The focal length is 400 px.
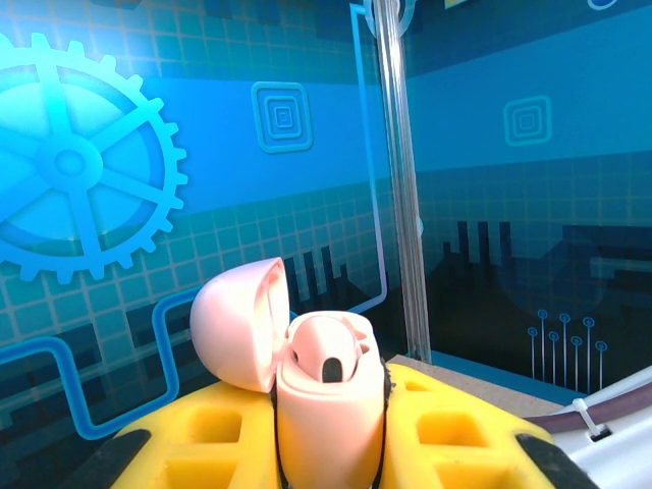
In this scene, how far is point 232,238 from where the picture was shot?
624 millimetres

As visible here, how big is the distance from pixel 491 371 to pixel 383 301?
26.1 cm

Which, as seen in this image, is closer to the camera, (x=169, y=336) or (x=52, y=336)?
(x=52, y=336)

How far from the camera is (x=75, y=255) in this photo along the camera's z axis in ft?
1.590

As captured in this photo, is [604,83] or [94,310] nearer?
[94,310]

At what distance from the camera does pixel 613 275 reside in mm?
621

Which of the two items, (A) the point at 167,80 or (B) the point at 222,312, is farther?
(A) the point at 167,80

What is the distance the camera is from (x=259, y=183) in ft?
2.138

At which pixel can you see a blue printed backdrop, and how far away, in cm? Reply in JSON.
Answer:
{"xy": [123, 164], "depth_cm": 51.6}

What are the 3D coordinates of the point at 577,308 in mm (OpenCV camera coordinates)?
(430, 110, 672)

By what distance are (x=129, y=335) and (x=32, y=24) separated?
1.270ft

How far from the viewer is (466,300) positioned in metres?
0.831

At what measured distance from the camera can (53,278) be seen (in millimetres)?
470

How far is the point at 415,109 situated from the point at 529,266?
0.381 m

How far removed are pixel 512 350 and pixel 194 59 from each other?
76.5cm

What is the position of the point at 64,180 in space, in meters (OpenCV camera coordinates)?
(-0.315, -0.076, 0.473)

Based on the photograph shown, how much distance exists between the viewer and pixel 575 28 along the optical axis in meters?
0.585

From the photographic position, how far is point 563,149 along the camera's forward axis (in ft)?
2.073

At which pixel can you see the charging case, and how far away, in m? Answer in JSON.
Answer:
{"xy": [328, 418], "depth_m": 0.065}
